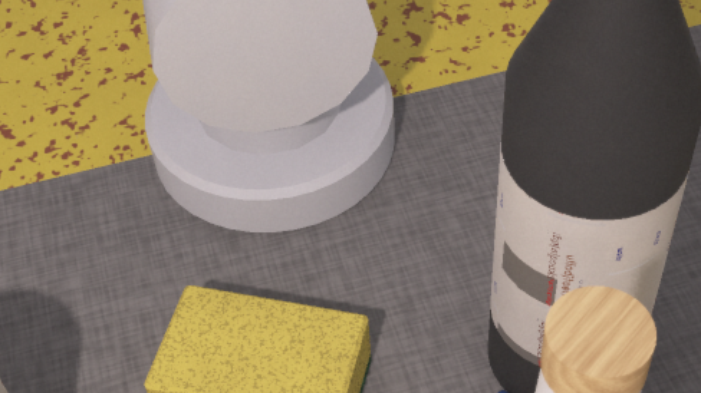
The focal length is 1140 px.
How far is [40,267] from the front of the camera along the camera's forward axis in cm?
62.4

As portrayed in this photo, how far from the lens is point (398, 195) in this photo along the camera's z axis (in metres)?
0.643

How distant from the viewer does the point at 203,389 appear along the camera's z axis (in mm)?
523

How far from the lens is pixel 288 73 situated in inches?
21.94

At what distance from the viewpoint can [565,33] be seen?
1.298 ft

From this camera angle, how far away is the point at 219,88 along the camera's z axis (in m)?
0.556

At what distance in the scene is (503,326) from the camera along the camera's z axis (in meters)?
0.522

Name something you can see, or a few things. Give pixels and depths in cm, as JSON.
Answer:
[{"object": "sponge", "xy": [260, 372], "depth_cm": 52.7}]

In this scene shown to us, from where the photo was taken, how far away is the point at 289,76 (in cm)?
55.9
